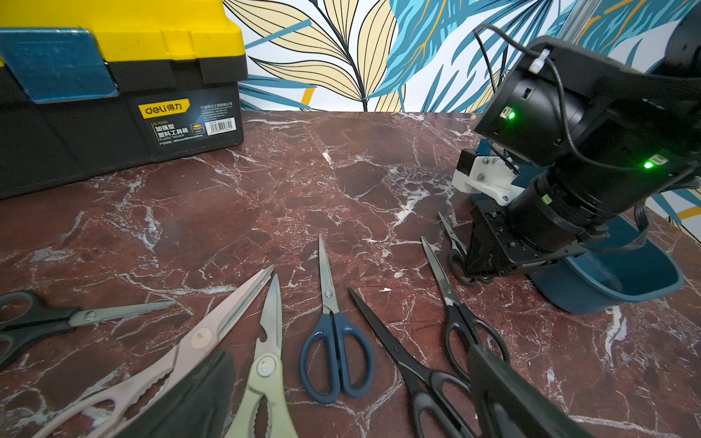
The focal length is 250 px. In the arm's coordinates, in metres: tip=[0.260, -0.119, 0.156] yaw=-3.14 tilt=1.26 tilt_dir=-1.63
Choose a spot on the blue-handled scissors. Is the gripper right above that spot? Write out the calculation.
Blue-handled scissors: pixel (334, 327)
Spot straight below the gripper: (313, 420)
Gap right in the image ≈ 0.012 m
Gap up in the image ≈ 0.067 m
Image right, in the arm's axes = (cos(yaw), sin(yaw)) = (cos(-3.14), sin(-3.14)) = (-1.000, -0.002)
Image up, in the arm's axes = (-sin(yaw), cos(yaw)) = (0.002, -1.000)
Move = gap right * image right + gap up * image up = 0.012 * (-1.000, -0.002) + 0.067 * (0.002, -1.000) = (-0.012, -0.067) m
Goal = tip + move = (0.260, -0.119) + (-0.012, -0.067) = (0.248, -0.186) m
Length of the move = sqrt((-0.012)^2 + (-0.067)^2) = 0.068 m
Lined up (within 0.02 m)? 0.068 >= 0.02, so no
